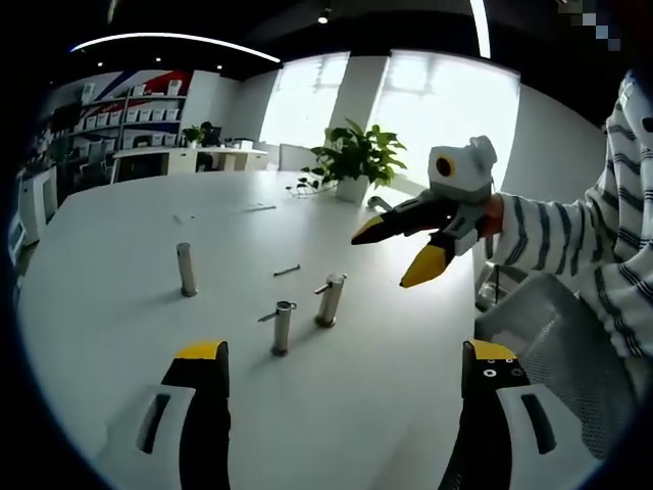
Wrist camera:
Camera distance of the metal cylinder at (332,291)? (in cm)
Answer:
22.7 centimetres
